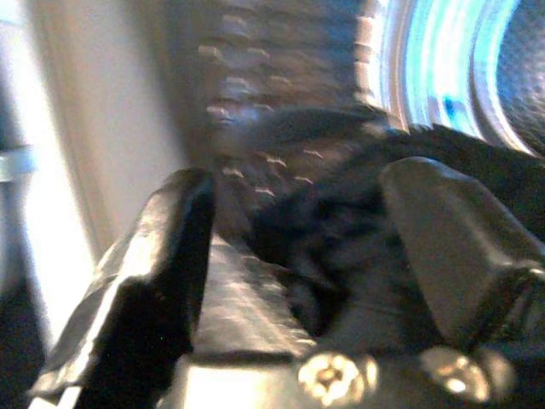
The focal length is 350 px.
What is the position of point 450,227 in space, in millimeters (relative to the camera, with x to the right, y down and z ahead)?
(35, 6, 68)

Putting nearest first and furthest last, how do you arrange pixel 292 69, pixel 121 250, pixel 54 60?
pixel 121 250, pixel 54 60, pixel 292 69

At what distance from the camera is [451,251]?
0.068 metres

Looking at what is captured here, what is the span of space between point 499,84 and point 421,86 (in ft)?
0.361

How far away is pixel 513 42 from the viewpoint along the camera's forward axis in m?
0.476

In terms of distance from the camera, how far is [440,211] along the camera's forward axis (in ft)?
0.233

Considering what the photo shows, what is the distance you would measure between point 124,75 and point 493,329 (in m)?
0.212

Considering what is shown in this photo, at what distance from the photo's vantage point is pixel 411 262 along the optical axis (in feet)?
0.282

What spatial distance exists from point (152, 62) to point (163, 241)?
0.620ft

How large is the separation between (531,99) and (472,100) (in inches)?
3.07

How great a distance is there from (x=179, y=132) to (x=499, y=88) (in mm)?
480

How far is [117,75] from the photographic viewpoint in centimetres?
19.9

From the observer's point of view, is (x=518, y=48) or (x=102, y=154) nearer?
(x=102, y=154)

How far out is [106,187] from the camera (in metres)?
0.198

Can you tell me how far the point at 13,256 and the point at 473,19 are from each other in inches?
22.84

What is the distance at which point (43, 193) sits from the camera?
21.3 cm

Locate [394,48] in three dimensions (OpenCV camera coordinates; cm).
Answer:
(17.0, -21.1, 47.9)

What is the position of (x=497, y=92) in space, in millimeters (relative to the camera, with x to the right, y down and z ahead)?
(324, -155, 494)

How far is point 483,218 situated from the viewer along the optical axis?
2.48 inches

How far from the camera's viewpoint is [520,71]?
0.483m

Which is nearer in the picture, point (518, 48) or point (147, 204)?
point (147, 204)

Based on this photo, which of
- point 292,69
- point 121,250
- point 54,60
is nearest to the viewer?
point 121,250

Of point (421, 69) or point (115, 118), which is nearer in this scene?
point (115, 118)
